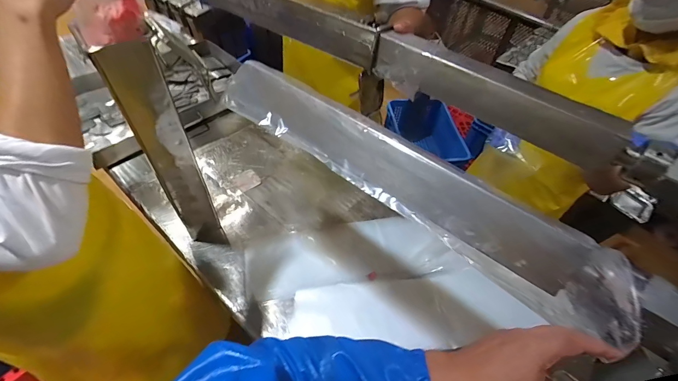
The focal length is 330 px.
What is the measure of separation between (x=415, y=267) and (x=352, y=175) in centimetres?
56.0

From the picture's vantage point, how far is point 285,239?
0.995 meters

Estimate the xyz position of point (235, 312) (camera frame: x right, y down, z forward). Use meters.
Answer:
(-0.275, 0.326, 0.881)

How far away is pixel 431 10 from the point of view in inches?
95.98

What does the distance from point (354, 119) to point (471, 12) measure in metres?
2.266

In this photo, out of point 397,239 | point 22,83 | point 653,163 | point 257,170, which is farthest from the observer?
point 257,170

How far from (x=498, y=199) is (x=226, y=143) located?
43.25 inches

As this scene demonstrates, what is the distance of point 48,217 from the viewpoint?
346 millimetres

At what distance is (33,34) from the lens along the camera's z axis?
13.81 inches

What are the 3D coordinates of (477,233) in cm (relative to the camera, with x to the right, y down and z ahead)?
(18.6, 5.8, 44.2)

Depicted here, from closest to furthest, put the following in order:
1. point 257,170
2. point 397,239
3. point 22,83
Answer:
point 22,83, point 397,239, point 257,170

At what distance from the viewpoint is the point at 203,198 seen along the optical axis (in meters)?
0.900

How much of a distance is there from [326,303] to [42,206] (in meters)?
0.676

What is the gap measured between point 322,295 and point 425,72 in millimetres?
613

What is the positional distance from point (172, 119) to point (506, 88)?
0.643 metres

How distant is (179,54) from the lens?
0.617 m

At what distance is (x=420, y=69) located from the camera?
674 millimetres

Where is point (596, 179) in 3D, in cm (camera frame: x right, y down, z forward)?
(59.7, -2.6, 76.5)

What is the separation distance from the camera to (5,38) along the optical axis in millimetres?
342

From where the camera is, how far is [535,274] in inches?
16.32

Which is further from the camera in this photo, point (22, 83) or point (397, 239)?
point (397, 239)

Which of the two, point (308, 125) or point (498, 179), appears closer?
point (308, 125)
